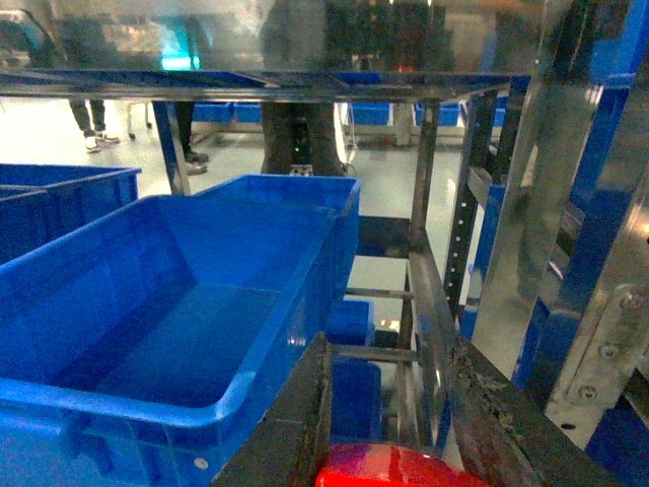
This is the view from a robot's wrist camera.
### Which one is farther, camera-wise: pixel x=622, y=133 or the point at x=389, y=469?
Pixel x=622, y=133

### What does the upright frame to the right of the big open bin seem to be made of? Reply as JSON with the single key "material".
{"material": "metal"}

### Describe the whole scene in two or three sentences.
An open, empty-looking blue bin sits on the left beside a shiny metal frame, with more blue containers around and behind it. Two dark gripper fingers reach in from the bottom edge, with a bright red, rounded object between them. In the background, people's legs are visible on a pale floor.

